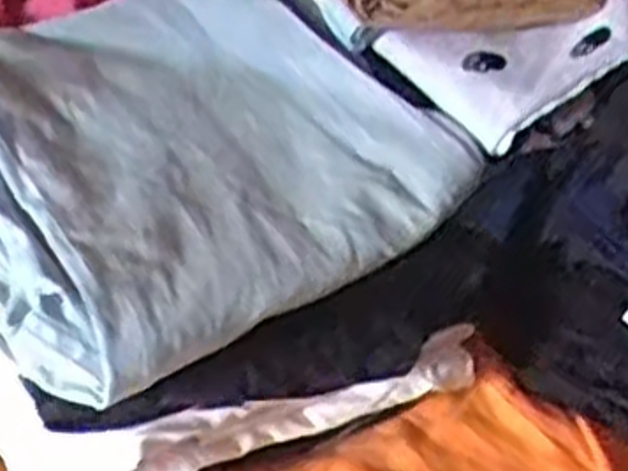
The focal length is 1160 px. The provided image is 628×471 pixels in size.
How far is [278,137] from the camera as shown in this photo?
636 millimetres

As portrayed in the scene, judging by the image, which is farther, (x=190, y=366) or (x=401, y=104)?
(x=401, y=104)

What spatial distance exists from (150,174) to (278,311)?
0.10 m

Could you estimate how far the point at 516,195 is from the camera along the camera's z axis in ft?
2.13

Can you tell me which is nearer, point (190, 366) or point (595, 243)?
point (190, 366)

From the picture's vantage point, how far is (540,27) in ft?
2.11

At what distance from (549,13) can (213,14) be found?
0.657 ft

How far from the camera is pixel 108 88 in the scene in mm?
629

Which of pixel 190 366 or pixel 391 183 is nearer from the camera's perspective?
pixel 190 366

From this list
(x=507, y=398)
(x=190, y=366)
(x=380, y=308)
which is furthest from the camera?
(x=507, y=398)

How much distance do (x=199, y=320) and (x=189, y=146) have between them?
122 mm

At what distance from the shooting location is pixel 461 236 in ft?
2.03

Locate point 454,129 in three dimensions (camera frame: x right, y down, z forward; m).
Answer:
(0.077, -0.058, 0.627)

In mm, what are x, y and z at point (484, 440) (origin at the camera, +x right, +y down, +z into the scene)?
(94, 113, 632)

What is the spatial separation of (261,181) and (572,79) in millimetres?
174

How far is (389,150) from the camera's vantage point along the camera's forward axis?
615 millimetres

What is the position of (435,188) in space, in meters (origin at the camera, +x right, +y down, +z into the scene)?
(0.064, -0.025, 0.606)

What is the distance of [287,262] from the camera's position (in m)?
0.56

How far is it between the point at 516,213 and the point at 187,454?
0.764 ft

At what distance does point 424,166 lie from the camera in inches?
24.06

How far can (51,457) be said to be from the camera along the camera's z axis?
0.60 metres

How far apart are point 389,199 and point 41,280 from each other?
184 mm

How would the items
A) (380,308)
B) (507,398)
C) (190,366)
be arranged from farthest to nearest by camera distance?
(507,398) → (380,308) → (190,366)
